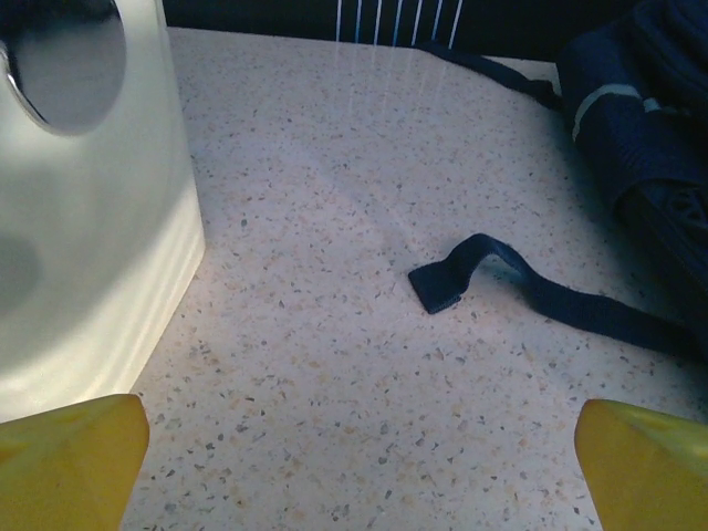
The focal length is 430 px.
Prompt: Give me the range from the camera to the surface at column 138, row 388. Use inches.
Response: 6.5 in

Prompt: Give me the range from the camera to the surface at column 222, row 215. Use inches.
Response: 9.2 in

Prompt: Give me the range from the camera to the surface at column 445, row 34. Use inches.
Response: 16.2 in

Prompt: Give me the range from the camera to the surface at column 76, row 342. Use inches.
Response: 5.0 in

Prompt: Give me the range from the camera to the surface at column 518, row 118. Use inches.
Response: 12.9 in

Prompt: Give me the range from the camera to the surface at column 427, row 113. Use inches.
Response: 12.7 in

